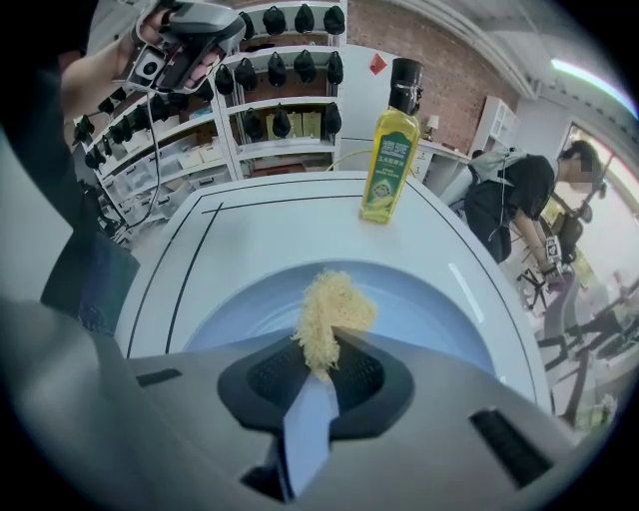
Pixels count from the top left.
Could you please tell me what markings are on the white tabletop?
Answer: Thin black lines
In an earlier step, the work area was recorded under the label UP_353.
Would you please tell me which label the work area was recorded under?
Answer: The work area was recorded under the label UP_353.
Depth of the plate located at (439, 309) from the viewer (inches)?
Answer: 4.2in.
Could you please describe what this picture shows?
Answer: A gripper holds a pale yellow, rough-textured item over a blue round dish on a white table, with a bottle of yellow liquid behind it and a person bending over in the room beyond.
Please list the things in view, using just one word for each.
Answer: Bottle, dish, table, gripper, shelves, person, wall, light
